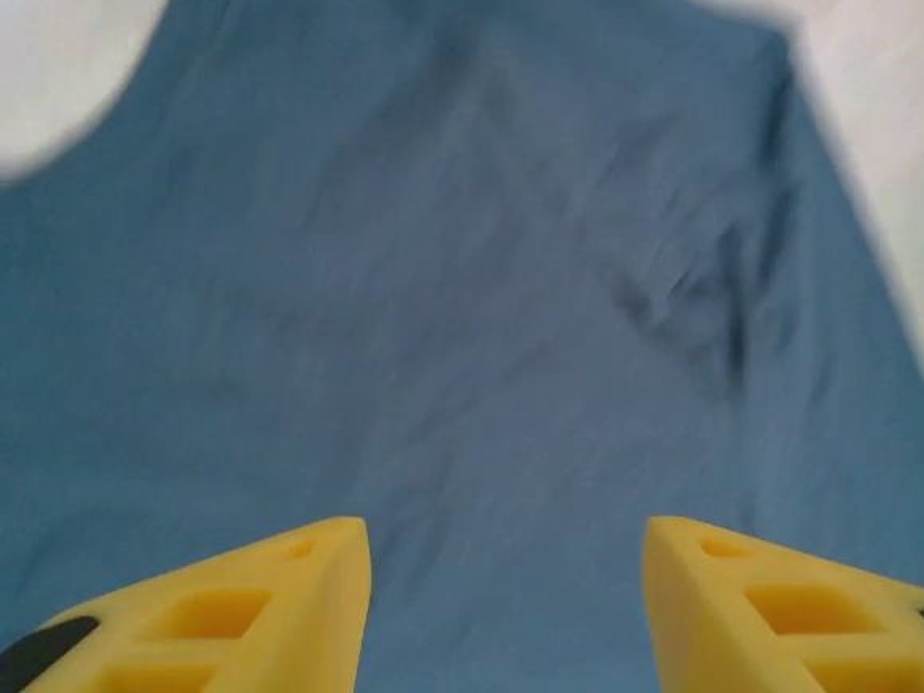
**how far is the cloth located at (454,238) away from the gripper tips
Report lengths in m.**
0.206 meters from the fingertips.

